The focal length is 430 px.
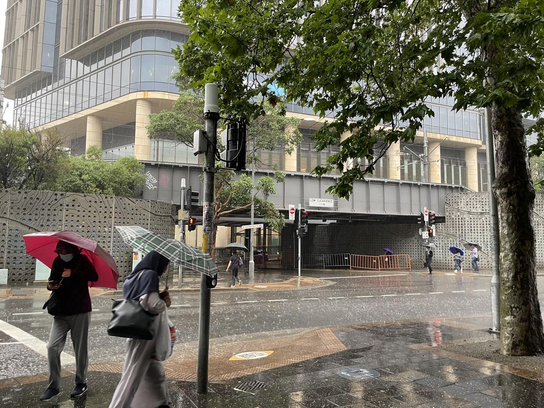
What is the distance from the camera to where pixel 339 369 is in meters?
6.00

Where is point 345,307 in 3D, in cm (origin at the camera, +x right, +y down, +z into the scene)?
(231, 327, 1369)

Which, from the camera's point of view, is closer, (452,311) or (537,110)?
(537,110)

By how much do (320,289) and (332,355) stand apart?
13.1m

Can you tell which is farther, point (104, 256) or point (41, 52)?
point (41, 52)

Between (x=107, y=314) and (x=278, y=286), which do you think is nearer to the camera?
(x=107, y=314)

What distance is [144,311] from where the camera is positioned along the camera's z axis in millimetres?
3562

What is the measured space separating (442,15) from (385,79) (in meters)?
1.89

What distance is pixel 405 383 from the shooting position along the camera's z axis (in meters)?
5.36

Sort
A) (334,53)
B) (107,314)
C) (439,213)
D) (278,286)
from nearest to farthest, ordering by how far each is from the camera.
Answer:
(334,53)
(107,314)
(278,286)
(439,213)

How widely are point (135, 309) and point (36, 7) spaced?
5861 centimetres

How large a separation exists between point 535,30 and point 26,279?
1984 centimetres

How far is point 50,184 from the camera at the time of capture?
2286 centimetres

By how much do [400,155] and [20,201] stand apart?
33.8 metres

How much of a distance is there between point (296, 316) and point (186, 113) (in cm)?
1498

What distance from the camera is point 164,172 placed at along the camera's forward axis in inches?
1012

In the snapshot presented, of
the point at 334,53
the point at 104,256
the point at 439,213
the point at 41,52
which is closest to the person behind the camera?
the point at 104,256

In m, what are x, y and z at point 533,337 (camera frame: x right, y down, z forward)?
(4.00, 2.04, 6.63)

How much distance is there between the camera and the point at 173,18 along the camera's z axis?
36.2 m

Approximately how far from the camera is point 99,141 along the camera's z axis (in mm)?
40281

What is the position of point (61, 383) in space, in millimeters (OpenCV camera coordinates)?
(-2596, 2215, 5348)

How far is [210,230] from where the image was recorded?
5305 mm

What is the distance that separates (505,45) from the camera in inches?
242
